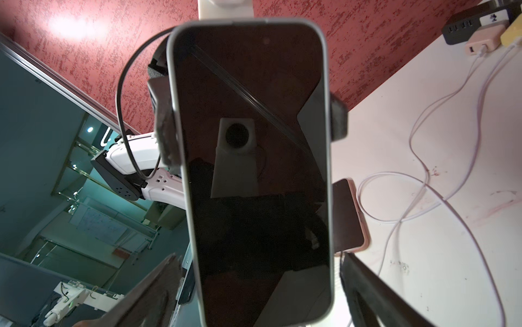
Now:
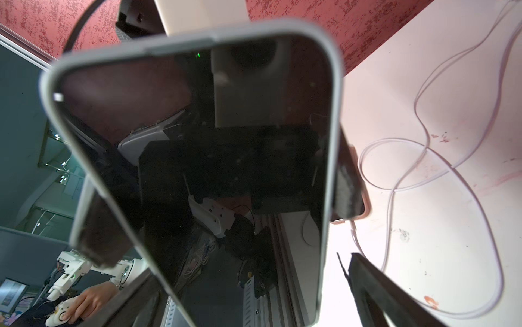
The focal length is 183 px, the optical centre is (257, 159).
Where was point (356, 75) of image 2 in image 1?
[355, 116]
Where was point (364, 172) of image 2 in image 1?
[363, 203]
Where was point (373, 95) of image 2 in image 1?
[369, 133]
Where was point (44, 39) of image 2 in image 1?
[85, 82]
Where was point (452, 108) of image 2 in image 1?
[439, 144]
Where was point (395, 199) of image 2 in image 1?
[394, 231]
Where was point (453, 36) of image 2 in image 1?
[435, 84]
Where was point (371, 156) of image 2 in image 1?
[369, 188]
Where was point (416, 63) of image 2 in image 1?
[405, 105]
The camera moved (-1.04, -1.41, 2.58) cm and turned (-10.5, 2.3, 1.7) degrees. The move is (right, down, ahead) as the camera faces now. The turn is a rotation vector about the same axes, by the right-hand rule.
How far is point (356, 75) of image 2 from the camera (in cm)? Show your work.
In image 1: (355, 116)
Lens distortion: small, but non-square pixels can throw off triangulation
Estimated depth ≈ 48.3 cm
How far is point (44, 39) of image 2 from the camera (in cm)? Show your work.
In image 1: (85, 82)
Lens distortion: small, but non-square pixels can throw off triangulation
Estimated depth ≈ 50.3 cm
